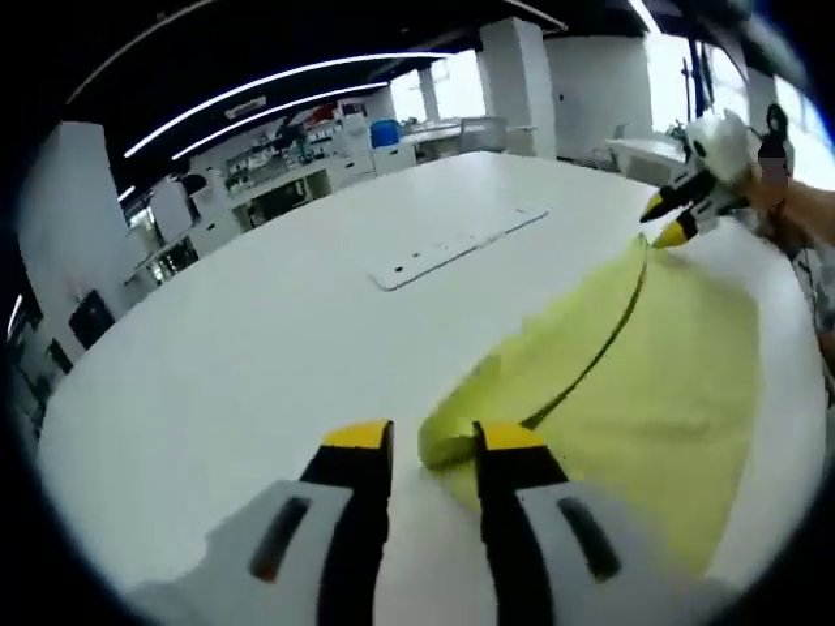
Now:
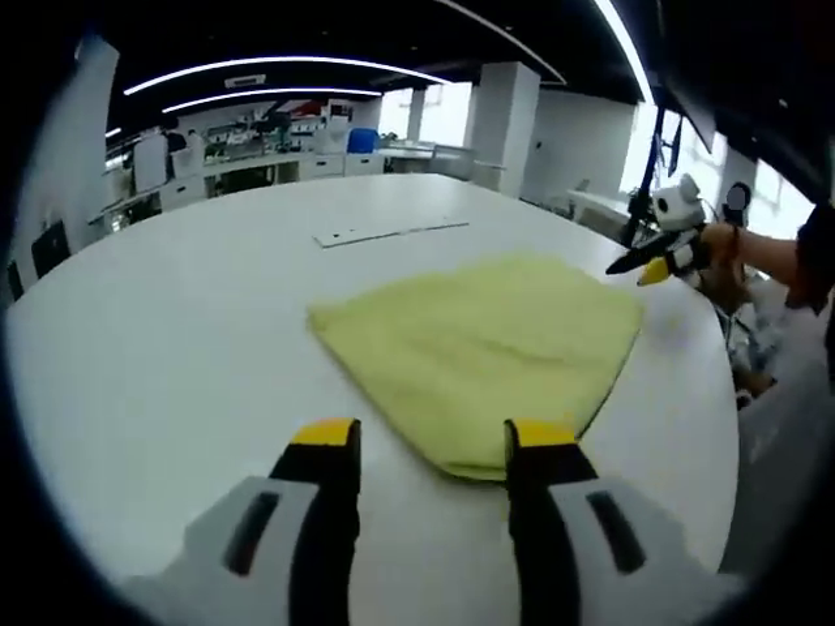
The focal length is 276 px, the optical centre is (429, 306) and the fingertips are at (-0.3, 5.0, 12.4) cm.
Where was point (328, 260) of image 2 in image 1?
[392, 299]
